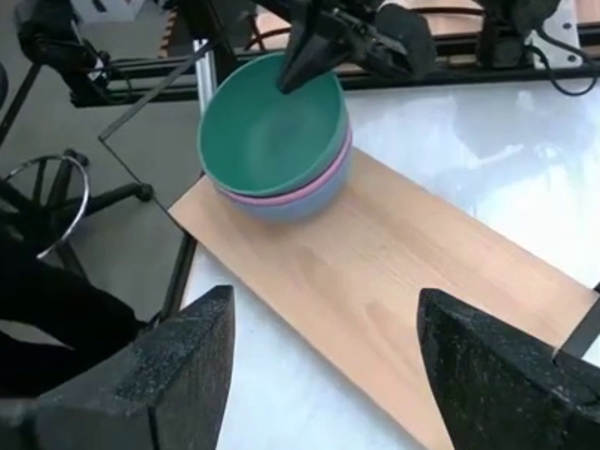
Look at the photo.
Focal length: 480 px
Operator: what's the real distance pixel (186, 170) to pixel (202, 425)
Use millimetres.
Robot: Roughly 1828 millimetres in a straight line.
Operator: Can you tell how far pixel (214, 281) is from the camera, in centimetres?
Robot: Roughly 57.0 centimetres from the viewpoint.
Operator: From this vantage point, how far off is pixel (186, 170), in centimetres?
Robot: 184.2 centimetres from the camera.
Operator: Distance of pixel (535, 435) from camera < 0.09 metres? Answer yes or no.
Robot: Yes.
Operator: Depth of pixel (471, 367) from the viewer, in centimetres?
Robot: Roughly 8.1 centimetres from the viewpoint.
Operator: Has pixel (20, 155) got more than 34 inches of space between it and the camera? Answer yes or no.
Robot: Yes.
